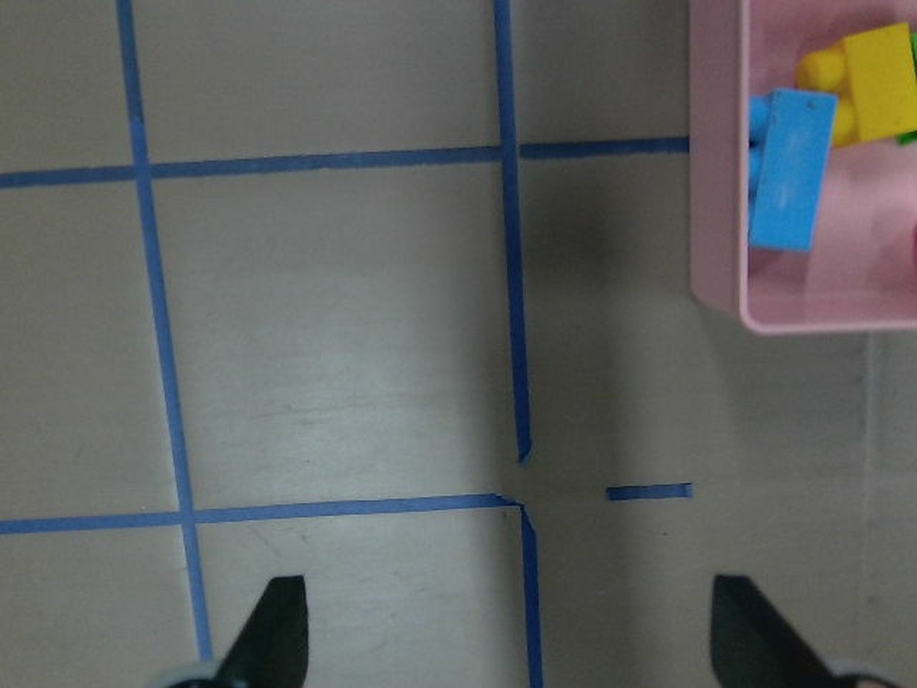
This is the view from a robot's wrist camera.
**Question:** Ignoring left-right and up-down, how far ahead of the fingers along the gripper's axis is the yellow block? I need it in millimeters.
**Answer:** 266

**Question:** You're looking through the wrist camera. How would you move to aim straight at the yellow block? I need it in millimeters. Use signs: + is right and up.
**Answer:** [231, 198]

